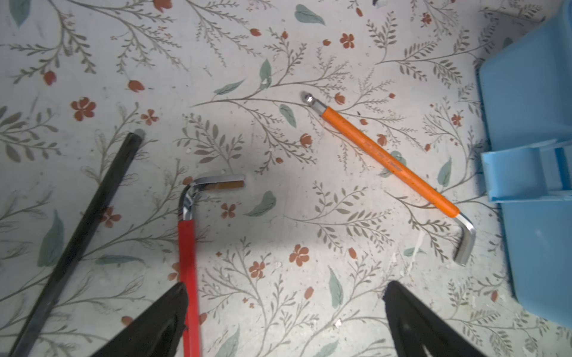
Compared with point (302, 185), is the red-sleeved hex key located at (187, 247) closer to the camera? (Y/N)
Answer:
Y.
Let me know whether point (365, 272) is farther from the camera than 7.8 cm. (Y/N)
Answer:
Y.
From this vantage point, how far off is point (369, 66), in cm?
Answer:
20.6 cm.
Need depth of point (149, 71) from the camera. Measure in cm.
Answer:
16.4 cm.
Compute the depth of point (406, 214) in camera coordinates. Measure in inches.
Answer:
7.6 in.
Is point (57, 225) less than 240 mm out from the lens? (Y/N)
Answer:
Y.
